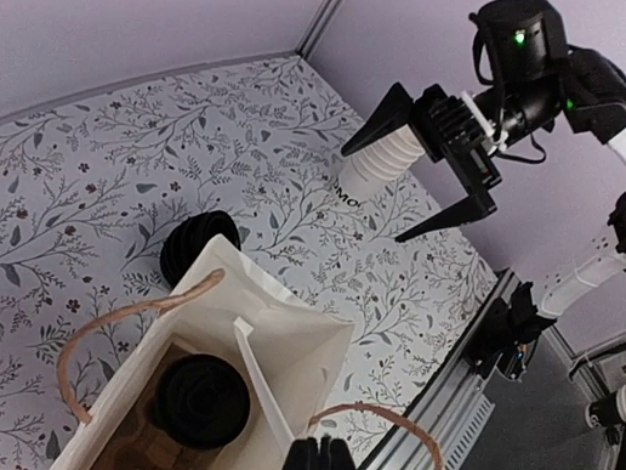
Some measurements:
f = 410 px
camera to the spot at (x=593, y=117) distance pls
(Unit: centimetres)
30.3
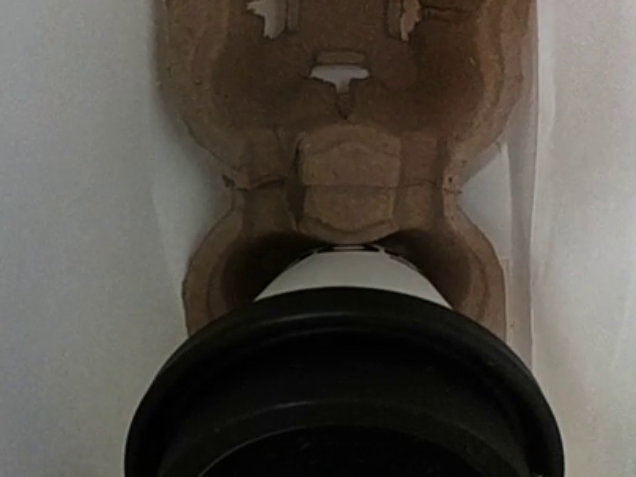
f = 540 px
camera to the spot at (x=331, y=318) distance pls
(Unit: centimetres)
8.7
